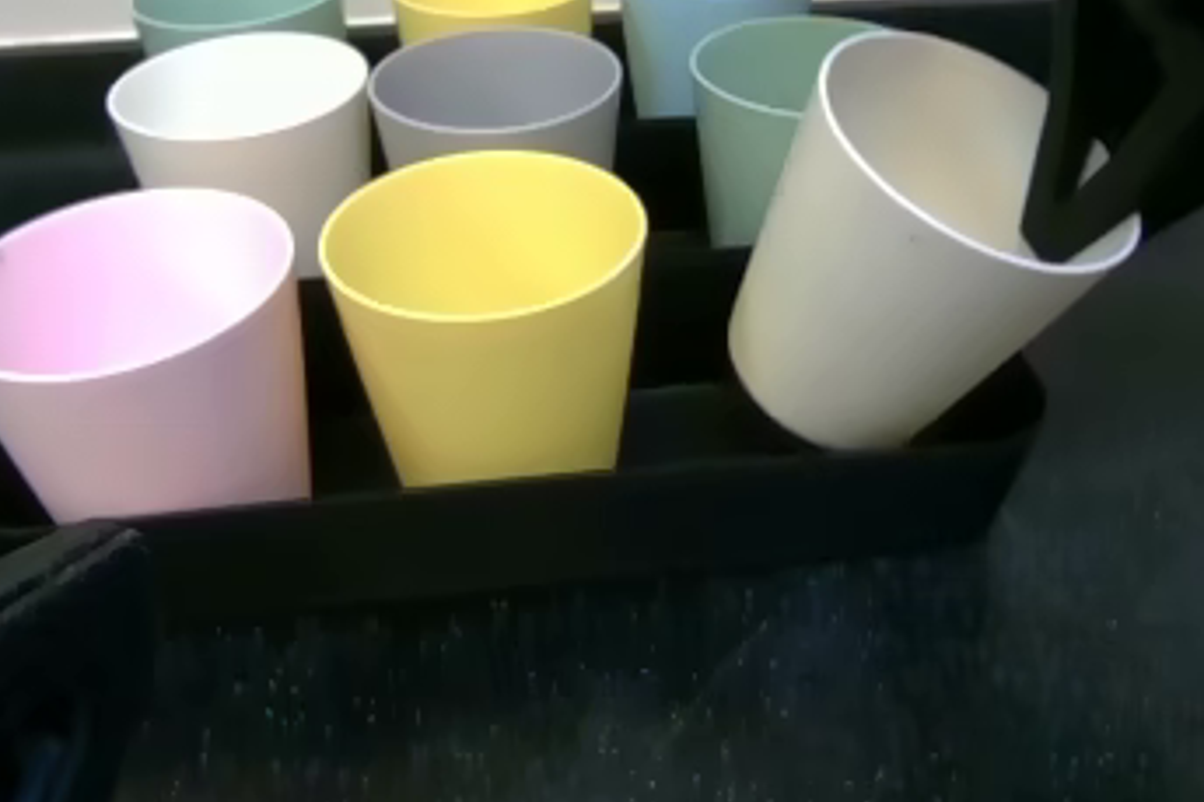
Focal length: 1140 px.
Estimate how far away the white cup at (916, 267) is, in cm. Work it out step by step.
True size ≈ 7.0 cm
Edges: (798, 128), (1000, 365)
Size in pixels = √((1000 - 798)² + (365 - 128)²) = 311 px
Distance = focal length · true size / size in pixels = 1140 · 7.0 / 311 = 25.7 cm
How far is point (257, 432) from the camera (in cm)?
25.3
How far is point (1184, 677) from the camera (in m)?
0.259
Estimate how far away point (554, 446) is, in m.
0.263
